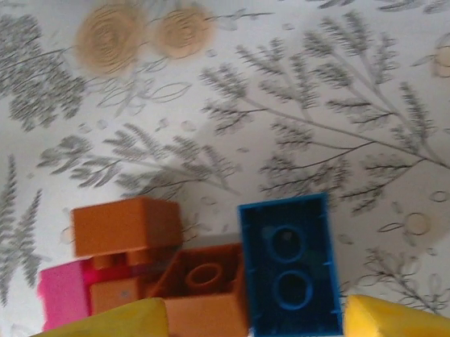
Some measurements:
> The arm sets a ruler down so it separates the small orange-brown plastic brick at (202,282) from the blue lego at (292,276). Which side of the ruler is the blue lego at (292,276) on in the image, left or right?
Right.
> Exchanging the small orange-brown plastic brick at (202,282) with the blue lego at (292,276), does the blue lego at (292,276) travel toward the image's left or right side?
Left.
